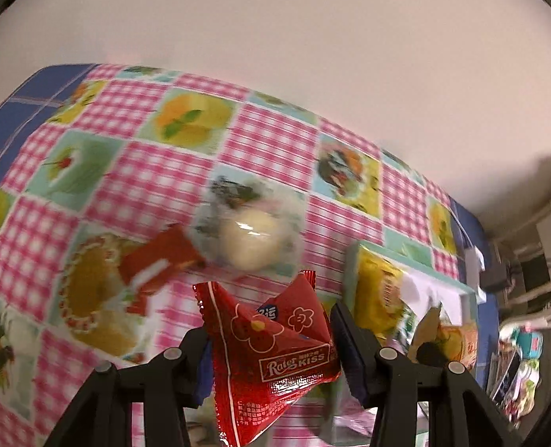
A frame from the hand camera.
I'm wondering how far the pale round bun @ [250, 235] is from the tray @ [465, 291]. In millimetres, please. A rough figure will do.

roughly 392 millimetres

What's the length of the vector from the red Rater Kiss snack packet @ [275, 358] to the red-orange packet @ [161, 263] (millimetres)? A rough figure will do.

roughly 153 millimetres

Judge whether the tray @ [465, 291] lies more than 200 millimetres away from the camera. Reply YES or NO.

YES

How much is the distance from the spot at [379, 48] to the spot at [452, 152] (millimetres)? A rough figure will do.

roughly 263 millimetres

Find the distance between the spot at [245, 259] and the spot at [405, 201]. In millimetres, please. A rough figure will do.

roughly 315 millimetres

Which is at a greater distance from the camera, the red-orange packet @ [161, 263] or the spot at [379, 48]?

the spot at [379, 48]

Tell me if the pale round bun @ [250, 235] is nearer to the camera than 440 millimetres. Reply YES or NO.

YES

Estimate, in the real 3D scene, the distance from the spot at [449, 161] to the spot at [174, 102]. In millimetres, please. A rough figure will do.

roughly 524 millimetres

